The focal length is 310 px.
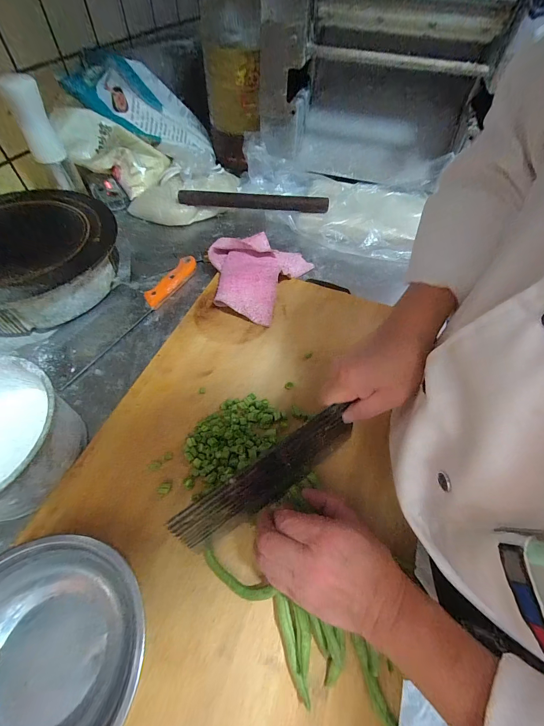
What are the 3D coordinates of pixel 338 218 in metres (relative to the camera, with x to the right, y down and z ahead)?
(0.129, -0.280, 0.595)

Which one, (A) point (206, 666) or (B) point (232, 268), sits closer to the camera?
(A) point (206, 666)

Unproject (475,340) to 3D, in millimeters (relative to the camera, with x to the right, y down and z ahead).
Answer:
(127, -14, 191)

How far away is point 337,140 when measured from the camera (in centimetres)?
67.8

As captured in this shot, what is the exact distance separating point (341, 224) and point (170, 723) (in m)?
0.683

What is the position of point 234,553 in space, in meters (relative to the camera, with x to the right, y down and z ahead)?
(-0.037, 0.185, 0.296)

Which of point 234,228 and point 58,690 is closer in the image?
point 58,690

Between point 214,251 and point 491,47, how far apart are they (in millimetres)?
567

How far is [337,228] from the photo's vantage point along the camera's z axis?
589mm

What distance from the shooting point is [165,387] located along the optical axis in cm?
39.0

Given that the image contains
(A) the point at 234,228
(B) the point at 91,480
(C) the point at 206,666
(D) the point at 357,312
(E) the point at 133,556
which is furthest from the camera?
(A) the point at 234,228

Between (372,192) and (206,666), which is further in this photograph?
(372,192)

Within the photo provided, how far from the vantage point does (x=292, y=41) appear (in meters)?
0.531

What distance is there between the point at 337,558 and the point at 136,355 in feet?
1.178

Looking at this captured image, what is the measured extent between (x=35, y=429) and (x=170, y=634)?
0.248m

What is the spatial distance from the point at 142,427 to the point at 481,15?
78.3cm

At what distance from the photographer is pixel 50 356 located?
0.431 meters

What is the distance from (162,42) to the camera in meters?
0.677

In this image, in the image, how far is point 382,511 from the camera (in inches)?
12.67

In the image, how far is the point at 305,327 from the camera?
466mm

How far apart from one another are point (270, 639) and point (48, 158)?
0.749m

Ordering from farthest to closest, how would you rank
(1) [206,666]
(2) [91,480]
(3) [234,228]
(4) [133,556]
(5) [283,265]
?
(3) [234,228] > (5) [283,265] > (2) [91,480] > (4) [133,556] > (1) [206,666]

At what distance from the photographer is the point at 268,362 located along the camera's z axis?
420 millimetres
